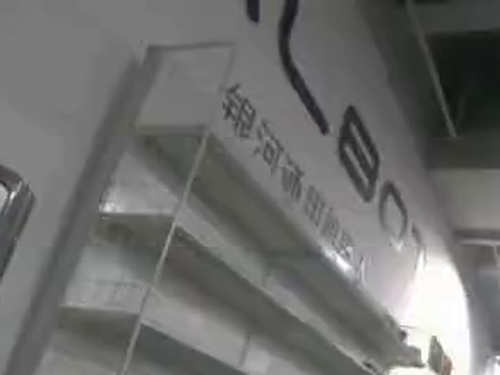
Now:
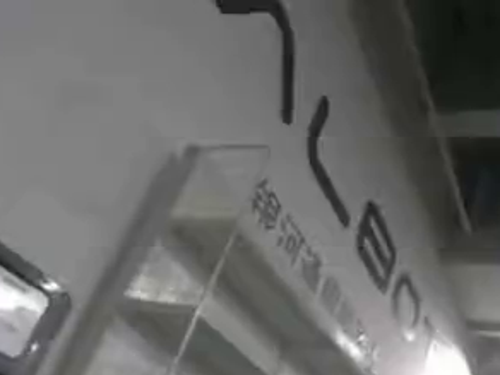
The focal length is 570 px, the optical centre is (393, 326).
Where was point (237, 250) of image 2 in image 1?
[211, 158]
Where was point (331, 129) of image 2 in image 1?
[302, 26]
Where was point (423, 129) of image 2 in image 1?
[402, 24]
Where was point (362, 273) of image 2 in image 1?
[345, 181]
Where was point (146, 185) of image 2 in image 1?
[109, 92]
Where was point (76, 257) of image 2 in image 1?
[48, 170]
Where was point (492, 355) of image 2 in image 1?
[482, 263]
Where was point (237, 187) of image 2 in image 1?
[206, 91]
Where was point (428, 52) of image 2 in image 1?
out of view
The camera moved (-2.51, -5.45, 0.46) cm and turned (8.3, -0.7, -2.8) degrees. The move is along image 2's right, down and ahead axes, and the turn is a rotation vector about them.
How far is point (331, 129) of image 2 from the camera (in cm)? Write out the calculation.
In image 1: (302, 26)
Lens distortion: small
Corrected for the turn = (302, 26) rotated by (-8.3, 0.7, 2.8) degrees = (326, 121)
Parallax in y = 121 - 129 = -8 px, too small to triangulate
Depth ~ 305.7 cm
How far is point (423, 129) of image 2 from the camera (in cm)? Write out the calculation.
In image 1: (402, 24)
Lens distortion: small
Corrected for the turn = (402, 24) rotated by (-8.3, 0.7, 2.8) degrees = (420, 124)
Parallax in y = 124 - 129 = -5 px, too small to triangulate
Depth ~ 430.9 cm
